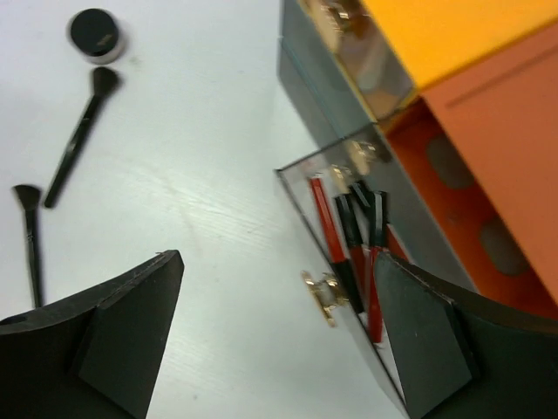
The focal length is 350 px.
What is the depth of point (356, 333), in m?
0.403
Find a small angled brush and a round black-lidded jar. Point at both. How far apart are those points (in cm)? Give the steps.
Small angled brush: pixel (28, 194), depth: about 40.7 cm
Round black-lidded jar: pixel (96, 34), depth: about 42.5 cm
Offset across the image: about 21.3 cm
Depth offset = 42.5 - 40.7 = 1.8 cm
Total distance = sqrt(offset across the image^2 + depth offset^2) = sqrt(21.3^2 + 1.8^2) = 21.4 cm
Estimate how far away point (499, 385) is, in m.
0.064
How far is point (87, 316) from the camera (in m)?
0.078
